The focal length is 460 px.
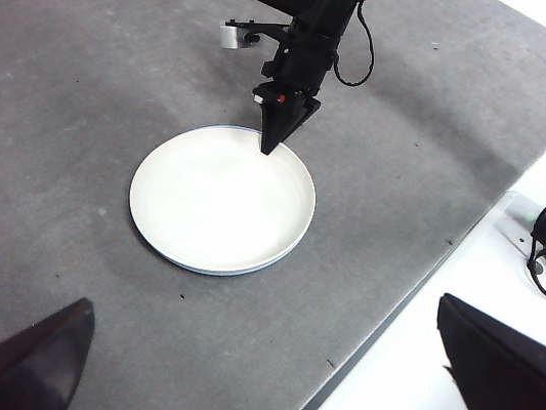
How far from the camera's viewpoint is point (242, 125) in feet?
2.06

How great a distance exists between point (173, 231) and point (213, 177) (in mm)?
85

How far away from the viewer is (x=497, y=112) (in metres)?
0.73

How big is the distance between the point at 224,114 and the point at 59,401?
0.56 meters

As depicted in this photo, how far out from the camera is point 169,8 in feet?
2.52

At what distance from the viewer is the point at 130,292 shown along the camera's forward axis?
0.46 metres

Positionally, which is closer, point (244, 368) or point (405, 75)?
point (244, 368)

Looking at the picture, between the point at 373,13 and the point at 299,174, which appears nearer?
the point at 299,174

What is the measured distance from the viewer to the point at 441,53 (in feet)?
2.65

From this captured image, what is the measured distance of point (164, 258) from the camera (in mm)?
491

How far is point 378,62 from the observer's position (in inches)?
30.20

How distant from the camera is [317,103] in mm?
558

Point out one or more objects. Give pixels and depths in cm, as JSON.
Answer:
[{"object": "white plate", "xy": [221, 200], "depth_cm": 53.9}]

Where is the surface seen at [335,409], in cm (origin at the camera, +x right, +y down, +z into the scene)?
(5.6, 18.5, 42.6)

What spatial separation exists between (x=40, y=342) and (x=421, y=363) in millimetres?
435

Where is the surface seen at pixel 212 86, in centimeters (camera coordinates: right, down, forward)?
(-8.7, -17.1, 66.6)

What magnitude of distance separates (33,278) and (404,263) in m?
0.39
